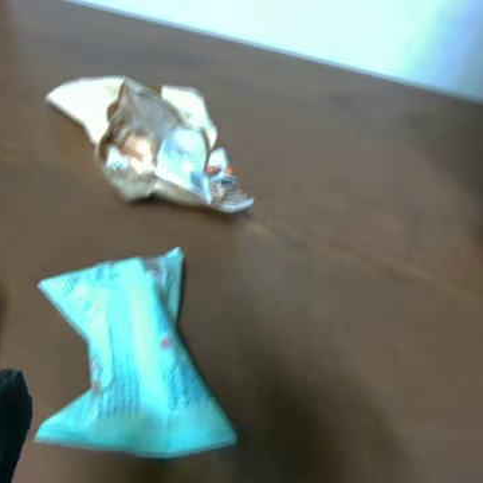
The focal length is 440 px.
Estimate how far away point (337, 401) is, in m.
0.25
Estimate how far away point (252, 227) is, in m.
0.34
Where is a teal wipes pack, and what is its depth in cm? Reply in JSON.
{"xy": [146, 413], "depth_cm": 19.6}
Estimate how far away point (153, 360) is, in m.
0.21
